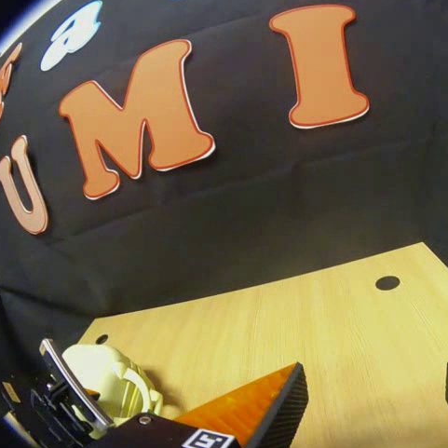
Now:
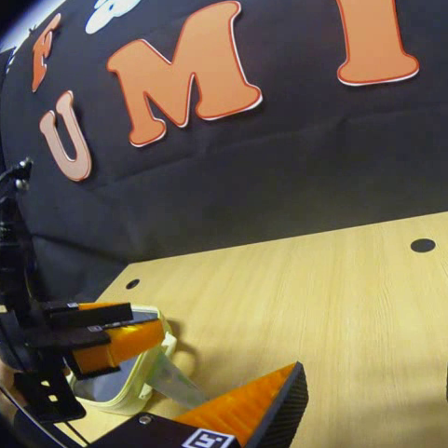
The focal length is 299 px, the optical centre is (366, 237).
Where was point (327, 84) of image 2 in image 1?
[279, 128]
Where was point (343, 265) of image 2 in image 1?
[312, 312]
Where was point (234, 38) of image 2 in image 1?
[184, 81]
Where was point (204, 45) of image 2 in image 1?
[154, 89]
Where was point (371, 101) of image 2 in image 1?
[323, 144]
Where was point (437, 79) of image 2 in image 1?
[387, 116]
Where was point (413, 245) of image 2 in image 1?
[377, 283]
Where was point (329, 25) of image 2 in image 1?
[279, 64]
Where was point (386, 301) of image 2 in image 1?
[363, 344]
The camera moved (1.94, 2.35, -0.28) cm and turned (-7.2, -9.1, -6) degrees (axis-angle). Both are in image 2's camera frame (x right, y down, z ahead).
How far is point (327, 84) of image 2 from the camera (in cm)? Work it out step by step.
In image 1: (279, 128)
Lens distortion: too large to triangulate
Estimated depth ≈ 51.2 cm
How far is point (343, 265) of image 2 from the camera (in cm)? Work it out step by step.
In image 1: (312, 312)
Lens distortion: too large to triangulate
Estimated depth ≈ 61.0 cm
